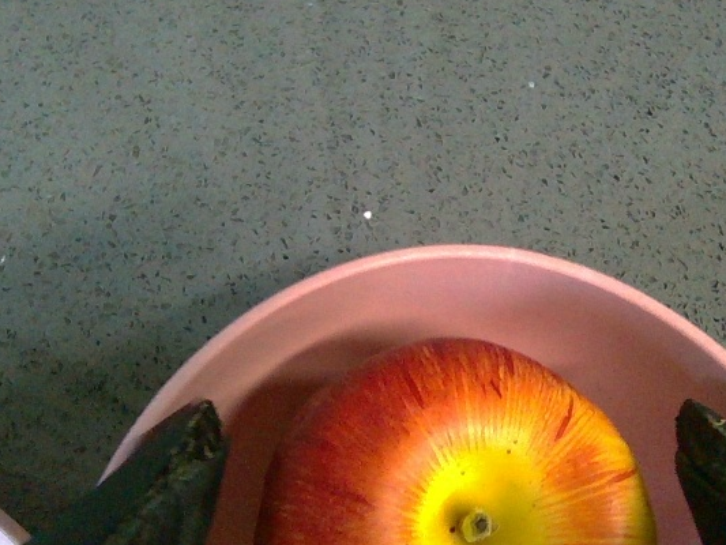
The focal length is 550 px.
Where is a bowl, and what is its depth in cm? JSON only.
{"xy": [500, 293], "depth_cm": 11.6}
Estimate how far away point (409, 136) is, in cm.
19.6
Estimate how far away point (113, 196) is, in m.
0.179
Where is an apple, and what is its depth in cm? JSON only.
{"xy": [456, 485], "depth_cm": 8.5}
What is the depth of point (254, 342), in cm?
10.3
